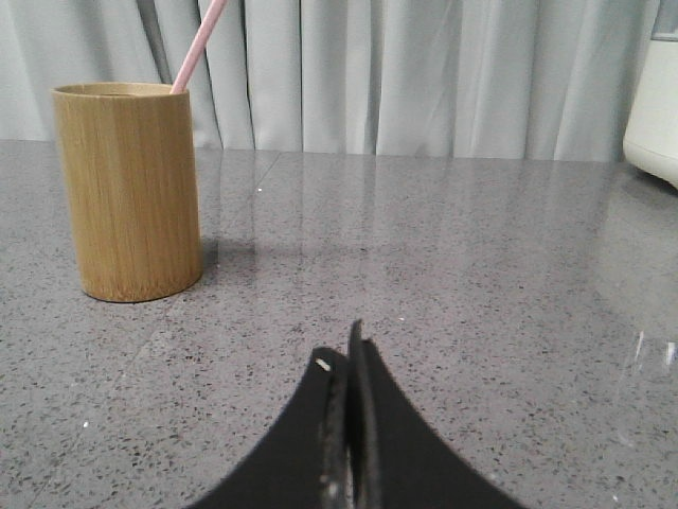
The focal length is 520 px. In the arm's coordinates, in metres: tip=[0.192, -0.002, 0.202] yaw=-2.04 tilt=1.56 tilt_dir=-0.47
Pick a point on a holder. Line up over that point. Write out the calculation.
Holder: pixel (129, 191)
Spot straight below the gripper: below the picture
Offset right in the picture ≈ -0.127 m
Offset up in the picture ≈ 0.206 m
Picture right, in the arm's axes = (cos(yaw), sin(yaw)) = (cos(-2.04), sin(-2.04)) = (-0.452, -0.892)
Picture up, in the arm's axes = (-sin(yaw), cos(yaw)) = (0.892, -0.452)
Move = offset right · picture right + offset up · picture up = -0.127 · (-0.452, -0.892) + 0.206 · (0.892, -0.452) = (0.241, 0.020) m
New position = tip + move = (0.192, -0.002) + (0.241, 0.020) = (0.433, 0.018) m
Length of the move = √(0.241² + 0.020²) = 0.242 m
Lined up to begin with (within 0.02 m)? 0.242 ≥ 0.02, so no
